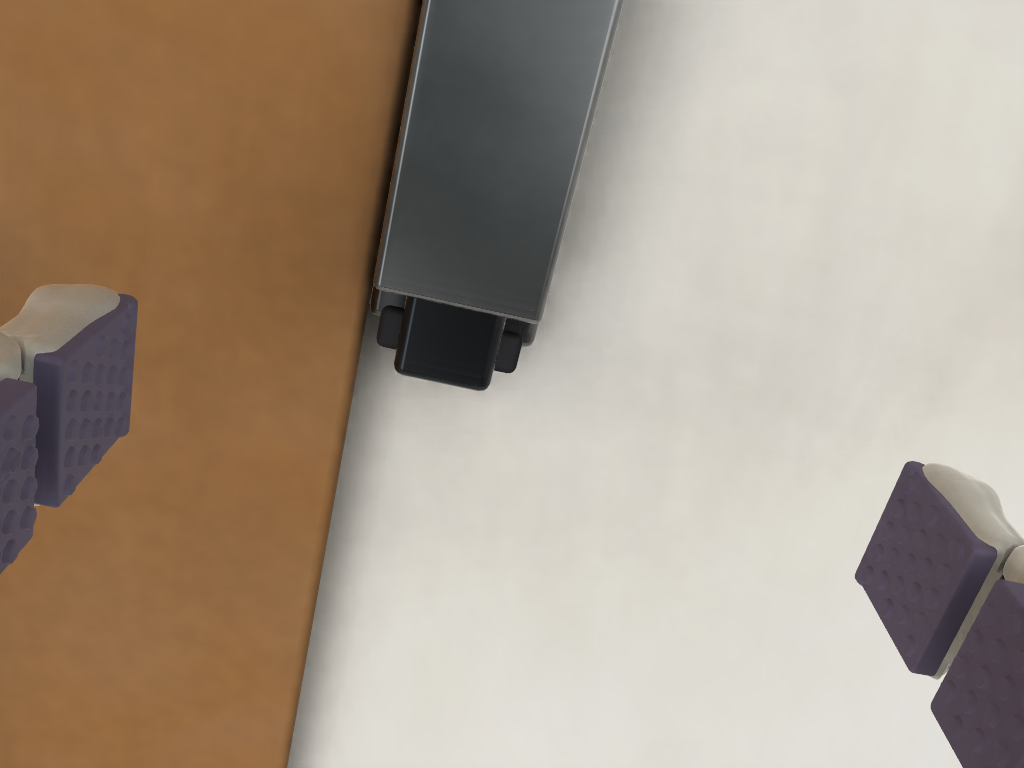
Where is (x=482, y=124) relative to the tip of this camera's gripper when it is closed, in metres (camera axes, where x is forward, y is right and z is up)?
(0.006, -0.006, 0.050)

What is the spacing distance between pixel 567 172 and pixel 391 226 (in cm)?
3.1

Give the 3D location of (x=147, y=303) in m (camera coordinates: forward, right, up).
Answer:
(0.176, -0.066, 0.015)

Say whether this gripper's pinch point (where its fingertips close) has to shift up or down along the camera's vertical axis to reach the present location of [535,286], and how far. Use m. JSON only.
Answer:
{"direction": "up", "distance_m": 0.026}

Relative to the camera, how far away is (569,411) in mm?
195

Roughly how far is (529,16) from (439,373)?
0.063 meters

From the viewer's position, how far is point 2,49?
0.520 feet

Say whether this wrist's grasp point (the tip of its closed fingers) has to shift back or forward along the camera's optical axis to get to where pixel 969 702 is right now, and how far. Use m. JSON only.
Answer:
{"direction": "back", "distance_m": 0.028}

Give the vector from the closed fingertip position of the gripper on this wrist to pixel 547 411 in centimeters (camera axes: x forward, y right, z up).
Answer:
(4.6, 0.6, 0.4)

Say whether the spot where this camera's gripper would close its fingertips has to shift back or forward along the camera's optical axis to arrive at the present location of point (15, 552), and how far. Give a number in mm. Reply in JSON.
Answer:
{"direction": "back", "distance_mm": 34}

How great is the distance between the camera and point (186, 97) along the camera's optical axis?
161mm

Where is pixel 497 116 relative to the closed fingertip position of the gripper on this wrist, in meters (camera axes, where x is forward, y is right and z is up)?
(0.006, -0.003, 0.052)

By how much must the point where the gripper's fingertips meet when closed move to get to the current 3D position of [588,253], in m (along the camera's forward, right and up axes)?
(0.032, 0.013, 0.033)

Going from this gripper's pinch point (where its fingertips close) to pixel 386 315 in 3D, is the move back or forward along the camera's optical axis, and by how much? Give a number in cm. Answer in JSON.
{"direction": "forward", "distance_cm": 2.4}

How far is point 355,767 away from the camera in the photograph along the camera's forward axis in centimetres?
23.6

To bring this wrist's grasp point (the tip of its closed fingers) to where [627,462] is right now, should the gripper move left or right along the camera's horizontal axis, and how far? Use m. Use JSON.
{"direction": "right", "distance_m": 0.023}

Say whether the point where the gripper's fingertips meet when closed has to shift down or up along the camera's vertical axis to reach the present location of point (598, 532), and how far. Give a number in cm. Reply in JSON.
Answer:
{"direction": "down", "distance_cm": 2.3}

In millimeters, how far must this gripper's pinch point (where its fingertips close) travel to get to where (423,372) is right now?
33

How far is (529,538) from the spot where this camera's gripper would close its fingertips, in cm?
6.3

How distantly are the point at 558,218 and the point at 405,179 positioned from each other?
26 millimetres
